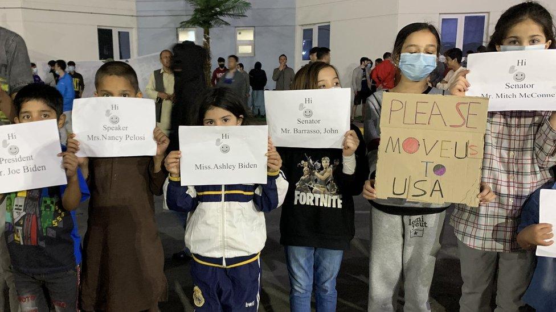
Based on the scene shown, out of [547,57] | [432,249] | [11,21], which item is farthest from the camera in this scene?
[11,21]

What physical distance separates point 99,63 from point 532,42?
21.6 ft

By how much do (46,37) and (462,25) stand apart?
521 inches

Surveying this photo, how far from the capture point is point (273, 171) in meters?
2.20

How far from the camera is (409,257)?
2357 millimetres

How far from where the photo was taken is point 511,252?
7.23ft

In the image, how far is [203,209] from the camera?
219 centimetres

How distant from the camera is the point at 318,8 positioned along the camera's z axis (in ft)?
47.2

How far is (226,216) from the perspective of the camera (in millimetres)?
2184

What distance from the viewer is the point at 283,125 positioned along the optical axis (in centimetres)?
235

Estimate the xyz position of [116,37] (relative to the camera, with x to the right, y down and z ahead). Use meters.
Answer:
(-6.06, -4.47, 16.00)

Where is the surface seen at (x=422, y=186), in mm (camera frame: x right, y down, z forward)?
(687, 146, 2027)

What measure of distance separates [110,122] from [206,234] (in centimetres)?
78

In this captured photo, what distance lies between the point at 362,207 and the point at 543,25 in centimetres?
383

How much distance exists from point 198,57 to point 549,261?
9.91ft

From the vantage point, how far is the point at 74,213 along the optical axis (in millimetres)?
2447

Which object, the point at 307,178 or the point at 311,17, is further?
the point at 311,17

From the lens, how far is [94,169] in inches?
93.7

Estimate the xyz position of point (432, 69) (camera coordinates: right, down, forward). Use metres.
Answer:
(0.83, -0.47, 2.28)

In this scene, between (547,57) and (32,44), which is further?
(32,44)

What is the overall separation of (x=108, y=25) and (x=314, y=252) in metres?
15.5

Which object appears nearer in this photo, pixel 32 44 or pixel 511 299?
pixel 511 299

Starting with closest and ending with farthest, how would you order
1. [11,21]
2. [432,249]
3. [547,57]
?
[547,57], [432,249], [11,21]
